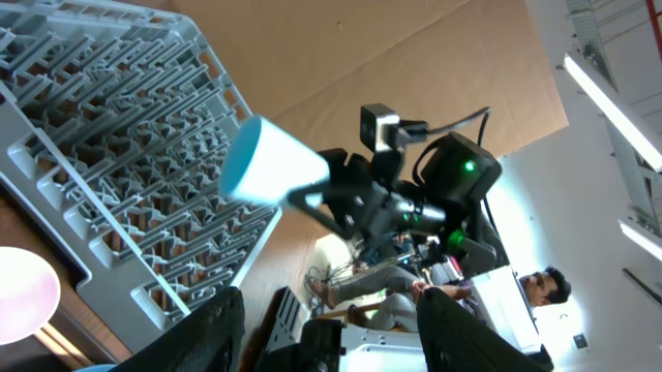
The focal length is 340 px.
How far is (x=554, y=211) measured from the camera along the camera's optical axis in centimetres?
355.3

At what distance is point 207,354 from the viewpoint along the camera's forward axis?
0.07m

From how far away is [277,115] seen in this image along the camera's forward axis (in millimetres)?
970

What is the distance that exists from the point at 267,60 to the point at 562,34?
334.9 centimetres

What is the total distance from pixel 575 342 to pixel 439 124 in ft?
15.00

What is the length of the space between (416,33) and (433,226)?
63.4 centimetres

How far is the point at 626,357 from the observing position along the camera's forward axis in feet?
13.11

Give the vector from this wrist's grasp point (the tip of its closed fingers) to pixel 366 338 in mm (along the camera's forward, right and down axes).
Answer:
(443, 54, 211)

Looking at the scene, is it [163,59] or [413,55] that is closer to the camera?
[163,59]

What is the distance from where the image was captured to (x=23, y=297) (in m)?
0.28

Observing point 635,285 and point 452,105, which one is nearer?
point 452,105

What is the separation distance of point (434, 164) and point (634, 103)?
3.67 meters

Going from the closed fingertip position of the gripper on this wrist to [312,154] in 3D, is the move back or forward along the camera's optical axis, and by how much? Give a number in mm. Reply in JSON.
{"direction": "forward", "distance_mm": 229}

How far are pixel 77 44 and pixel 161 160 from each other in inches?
7.88

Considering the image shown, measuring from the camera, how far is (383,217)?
335mm

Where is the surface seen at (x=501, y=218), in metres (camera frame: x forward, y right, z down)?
(3.662, 1.833, 0.352)

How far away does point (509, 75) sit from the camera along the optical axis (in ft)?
2.81

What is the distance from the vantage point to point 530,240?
3699 millimetres

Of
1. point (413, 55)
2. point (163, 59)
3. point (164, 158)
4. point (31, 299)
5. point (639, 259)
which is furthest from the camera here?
point (639, 259)

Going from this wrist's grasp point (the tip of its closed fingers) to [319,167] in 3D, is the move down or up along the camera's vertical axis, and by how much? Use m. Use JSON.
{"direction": "up", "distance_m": 0.052}

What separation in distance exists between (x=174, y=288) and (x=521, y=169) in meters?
3.71

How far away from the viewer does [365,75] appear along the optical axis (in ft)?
2.95

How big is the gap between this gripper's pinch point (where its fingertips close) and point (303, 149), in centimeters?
23.2

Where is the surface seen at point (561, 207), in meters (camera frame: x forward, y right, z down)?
(3.532, 2.412, 0.220)

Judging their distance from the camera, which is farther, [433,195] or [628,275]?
[628,275]

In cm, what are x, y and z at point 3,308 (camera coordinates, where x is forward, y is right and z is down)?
(26.1, -25.8, 9.6)

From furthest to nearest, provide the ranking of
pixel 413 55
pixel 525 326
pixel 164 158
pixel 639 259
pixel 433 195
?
pixel 639 259
pixel 413 55
pixel 164 158
pixel 525 326
pixel 433 195
